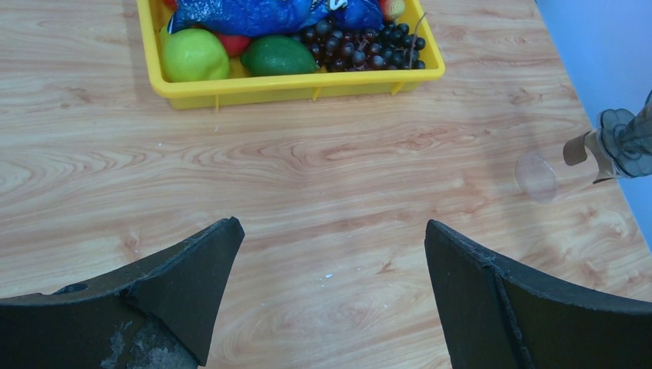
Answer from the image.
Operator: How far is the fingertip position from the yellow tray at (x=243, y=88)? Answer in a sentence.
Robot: The yellow tray sits 263 millimeters from the gripper's fingertips.
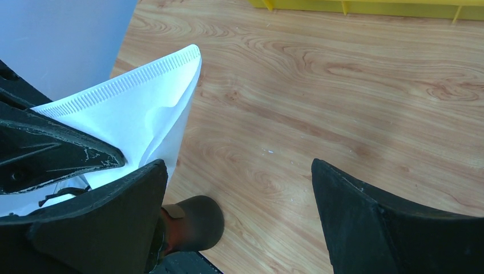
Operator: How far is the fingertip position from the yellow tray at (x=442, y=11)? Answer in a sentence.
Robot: The yellow tray sits 316 millimeters from the gripper's fingertips.
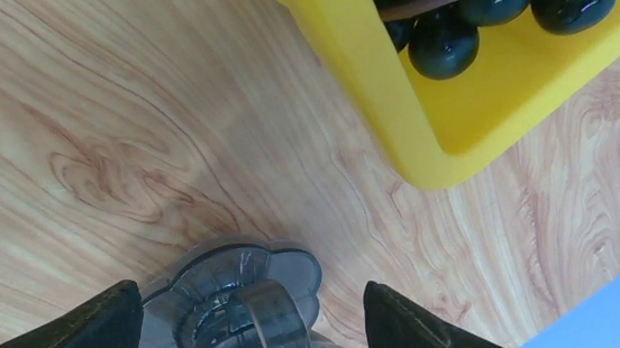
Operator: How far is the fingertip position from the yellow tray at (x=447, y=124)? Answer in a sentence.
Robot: The yellow tray sits 77 millimeters from the gripper's fingertips.
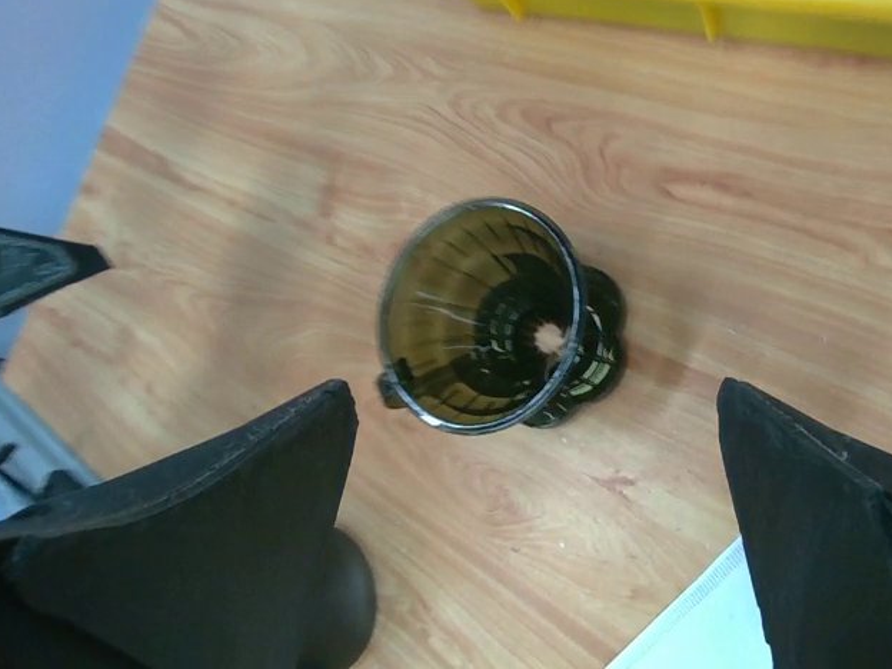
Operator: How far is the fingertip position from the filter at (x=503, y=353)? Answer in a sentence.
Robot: The filter at (x=503, y=353) sits 183 millimeters from the gripper's fingertips.
